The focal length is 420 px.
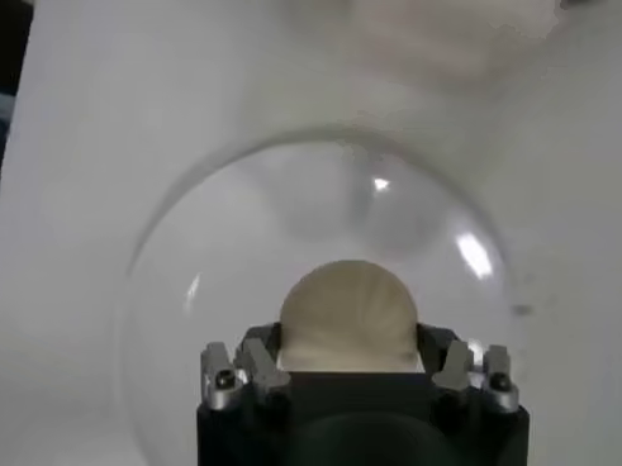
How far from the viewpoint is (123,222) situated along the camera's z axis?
353mm

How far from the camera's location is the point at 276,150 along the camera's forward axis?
1.186 feet

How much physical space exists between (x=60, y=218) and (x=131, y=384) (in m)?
0.148

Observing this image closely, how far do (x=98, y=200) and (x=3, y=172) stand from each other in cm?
7.8

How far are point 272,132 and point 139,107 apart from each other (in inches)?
4.46

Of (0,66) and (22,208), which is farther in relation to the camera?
(0,66)

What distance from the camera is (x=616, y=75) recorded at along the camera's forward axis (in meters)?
0.393

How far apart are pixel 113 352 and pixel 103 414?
2.06 inches

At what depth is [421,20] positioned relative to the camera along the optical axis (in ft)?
1.234

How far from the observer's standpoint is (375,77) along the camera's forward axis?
371mm

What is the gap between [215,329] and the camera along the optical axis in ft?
1.147

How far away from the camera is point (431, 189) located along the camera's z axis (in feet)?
1.217

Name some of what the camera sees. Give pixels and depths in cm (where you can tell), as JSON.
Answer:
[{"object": "plate", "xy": [174, 329], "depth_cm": 34.4}, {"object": "held bun", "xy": [349, 312]}]

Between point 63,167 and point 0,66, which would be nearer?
point 63,167

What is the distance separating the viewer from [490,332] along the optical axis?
0.374m

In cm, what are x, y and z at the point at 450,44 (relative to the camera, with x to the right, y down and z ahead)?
(12.9, -17.4, 37.8)

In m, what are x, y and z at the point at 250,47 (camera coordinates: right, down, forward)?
(-0.053, -0.162, 0.364)
